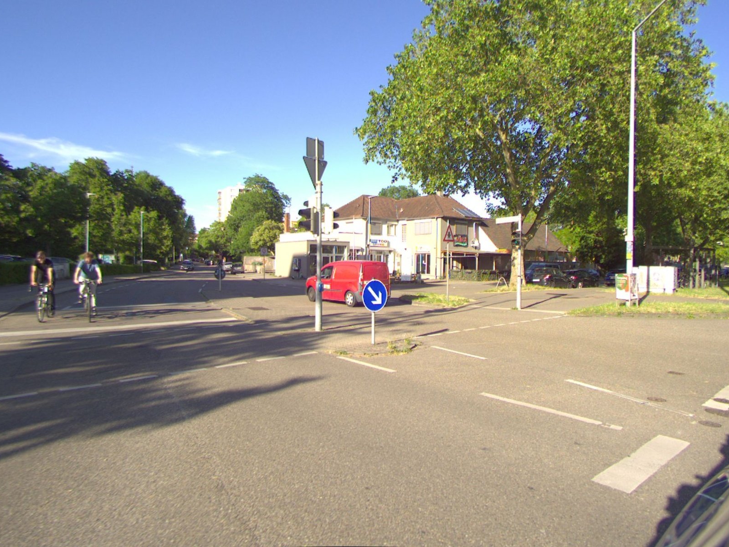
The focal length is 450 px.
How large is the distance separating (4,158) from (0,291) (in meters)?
55.4

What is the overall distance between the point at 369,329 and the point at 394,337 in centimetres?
129

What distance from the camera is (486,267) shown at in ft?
168

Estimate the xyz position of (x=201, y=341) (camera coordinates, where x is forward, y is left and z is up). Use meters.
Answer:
(9.03, 3.30, -1.31)

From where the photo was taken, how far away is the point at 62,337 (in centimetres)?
907

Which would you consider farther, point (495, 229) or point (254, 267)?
point (254, 267)

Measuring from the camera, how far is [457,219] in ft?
164

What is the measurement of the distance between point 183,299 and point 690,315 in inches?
709

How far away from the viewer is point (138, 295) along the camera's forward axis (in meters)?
20.1

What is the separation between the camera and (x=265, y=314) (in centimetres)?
1312

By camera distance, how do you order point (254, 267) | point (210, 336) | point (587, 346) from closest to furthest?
1. point (587, 346)
2. point (210, 336)
3. point (254, 267)

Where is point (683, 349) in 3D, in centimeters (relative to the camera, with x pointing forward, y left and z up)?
(848, -580, -133)

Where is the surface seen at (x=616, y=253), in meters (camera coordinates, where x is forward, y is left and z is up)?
(60.20, -32.83, 2.48)

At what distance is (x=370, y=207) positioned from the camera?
5300 centimetres

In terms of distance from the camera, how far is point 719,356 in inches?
310

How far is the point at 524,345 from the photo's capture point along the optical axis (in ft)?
29.0

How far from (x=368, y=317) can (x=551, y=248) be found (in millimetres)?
46601

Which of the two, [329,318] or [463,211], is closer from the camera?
[329,318]

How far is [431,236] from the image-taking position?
163 ft

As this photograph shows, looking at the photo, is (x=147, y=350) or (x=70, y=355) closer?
(x=70, y=355)

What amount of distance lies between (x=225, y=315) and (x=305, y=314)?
7.81 feet

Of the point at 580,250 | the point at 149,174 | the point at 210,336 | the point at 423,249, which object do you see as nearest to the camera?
the point at 210,336

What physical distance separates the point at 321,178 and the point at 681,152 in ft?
64.5
